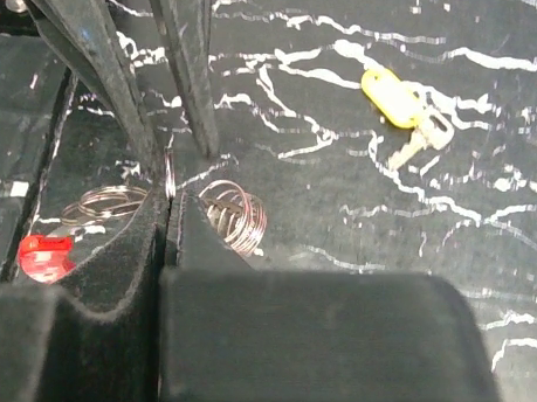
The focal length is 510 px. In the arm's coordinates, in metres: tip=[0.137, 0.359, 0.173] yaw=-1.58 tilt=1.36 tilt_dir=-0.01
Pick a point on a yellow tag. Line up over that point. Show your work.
Yellow tag: at (396, 99)
Going straight down, the gripper lands at: (185, 300)
Offset right in the picture ≈ 0.138 m
Offset up in the picture ≈ 0.122 m
Picture right, in the arm's axes = (cos(yaw), sin(yaw)) = (cos(-1.58), sin(-1.58)) = (-0.009, -1.000)
Picture up, in the arm's axes = (-sin(yaw), cos(yaw)) = (1.000, -0.009)
Move = offset right * picture right + offset up * picture up = 0.138 * (-0.009, -1.000) + 0.122 * (1.000, -0.009) = (0.121, -0.139) m
Goal = tip + move = (0.137, 0.359) + (0.121, -0.139) = (0.258, 0.220) m
Length of the move = sqrt(0.121^2 + (-0.139)^2) = 0.184 m
Lined up before the move (within 0.02 m)? 0.184 >= 0.02, so no
